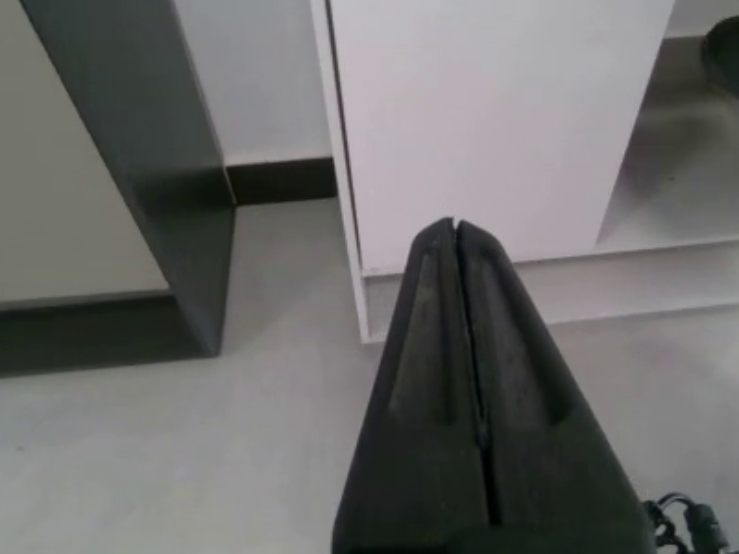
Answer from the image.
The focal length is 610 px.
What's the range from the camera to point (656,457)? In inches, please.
24
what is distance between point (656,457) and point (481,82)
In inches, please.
17
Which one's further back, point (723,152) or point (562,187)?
point (723,152)
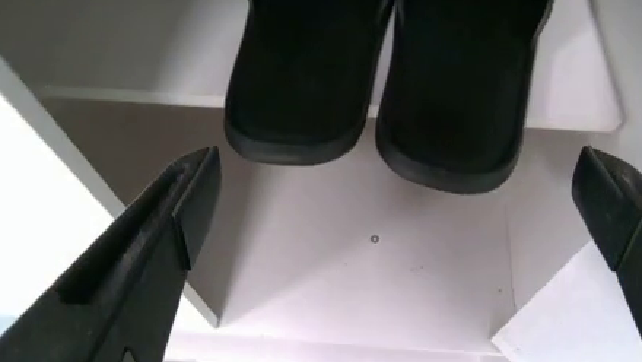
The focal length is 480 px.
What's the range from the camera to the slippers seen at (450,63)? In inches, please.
10
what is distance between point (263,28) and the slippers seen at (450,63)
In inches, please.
4
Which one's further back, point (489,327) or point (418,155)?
point (489,327)
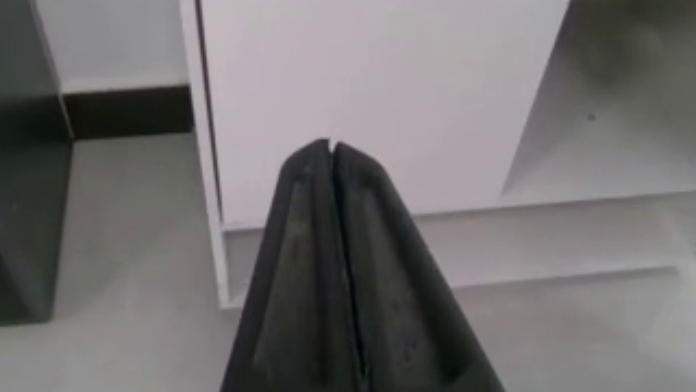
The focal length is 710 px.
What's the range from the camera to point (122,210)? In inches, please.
29
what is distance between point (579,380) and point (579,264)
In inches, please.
5
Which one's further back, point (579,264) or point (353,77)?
point (579,264)
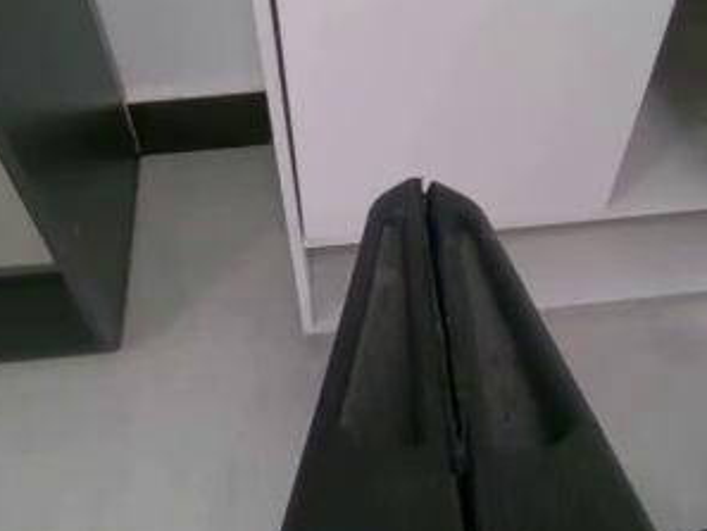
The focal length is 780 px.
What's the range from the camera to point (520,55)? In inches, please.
20
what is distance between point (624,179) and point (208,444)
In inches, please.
16
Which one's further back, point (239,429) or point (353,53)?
point (239,429)
